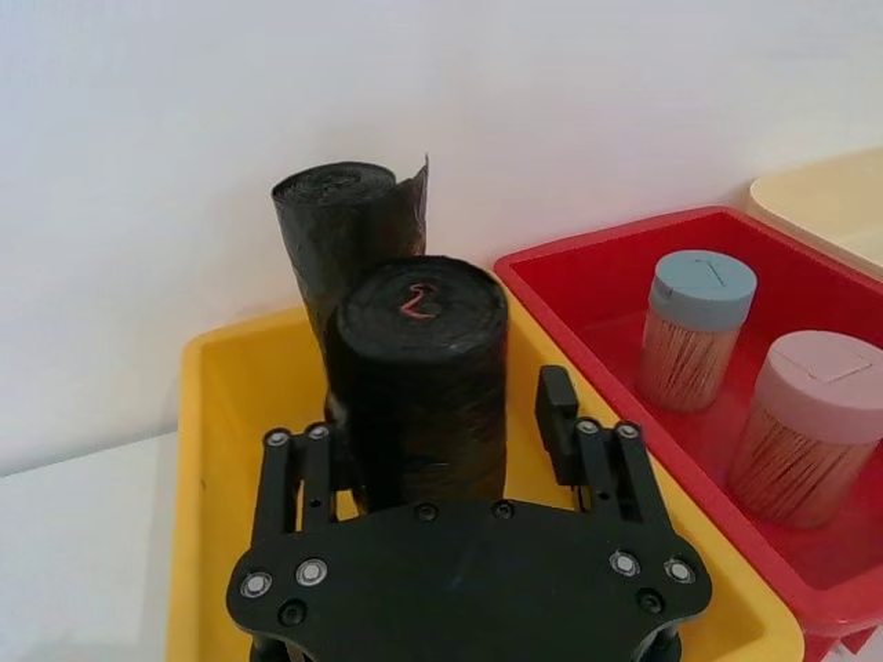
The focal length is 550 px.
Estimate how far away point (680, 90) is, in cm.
33.6
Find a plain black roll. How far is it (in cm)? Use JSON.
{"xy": [338, 208], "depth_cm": 19.4}
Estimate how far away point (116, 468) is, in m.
0.323
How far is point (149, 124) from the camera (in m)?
0.255
